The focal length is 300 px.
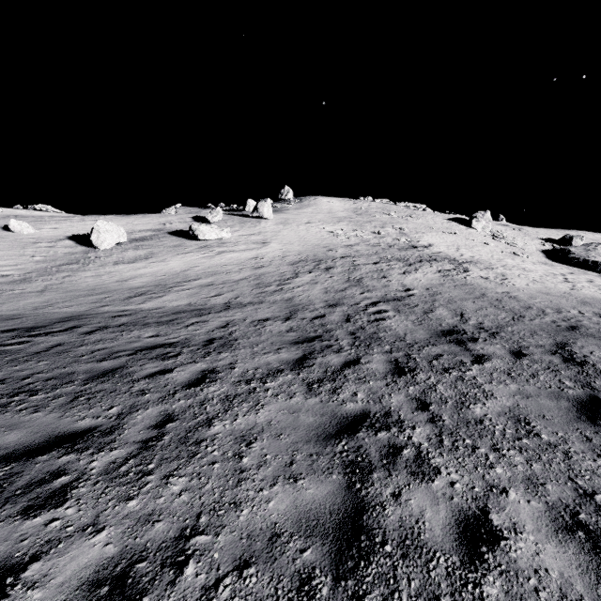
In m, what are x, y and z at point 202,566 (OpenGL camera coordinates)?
(-0.81, -2.20, -2.48)

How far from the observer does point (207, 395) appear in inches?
210

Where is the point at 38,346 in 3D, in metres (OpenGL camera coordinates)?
(-7.11, -1.24, -8.17)

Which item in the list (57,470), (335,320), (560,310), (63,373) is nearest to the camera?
(57,470)

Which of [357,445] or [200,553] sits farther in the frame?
[357,445]

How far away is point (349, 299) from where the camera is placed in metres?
13.3

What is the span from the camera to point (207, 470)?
3.56 metres

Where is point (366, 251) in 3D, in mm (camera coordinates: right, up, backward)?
(5683, 4232, -25797)

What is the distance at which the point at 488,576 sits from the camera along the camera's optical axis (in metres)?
2.42

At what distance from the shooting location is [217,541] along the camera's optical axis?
8.86 ft

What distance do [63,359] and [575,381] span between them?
1110 cm

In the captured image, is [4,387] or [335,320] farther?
[335,320]

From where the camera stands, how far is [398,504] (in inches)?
122

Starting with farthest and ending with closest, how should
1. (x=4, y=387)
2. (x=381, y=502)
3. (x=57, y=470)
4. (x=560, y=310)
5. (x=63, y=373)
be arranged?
(x=560, y=310) > (x=63, y=373) > (x=4, y=387) > (x=57, y=470) > (x=381, y=502)

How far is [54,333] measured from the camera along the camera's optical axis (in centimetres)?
928

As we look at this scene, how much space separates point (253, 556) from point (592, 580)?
8.94 feet

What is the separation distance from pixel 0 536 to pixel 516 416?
6432mm

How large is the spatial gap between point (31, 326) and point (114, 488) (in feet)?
32.4

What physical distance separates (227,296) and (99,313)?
5110 mm

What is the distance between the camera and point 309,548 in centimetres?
263

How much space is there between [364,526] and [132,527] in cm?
219

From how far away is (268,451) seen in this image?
3906 millimetres

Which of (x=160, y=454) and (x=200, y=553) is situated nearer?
(x=200, y=553)
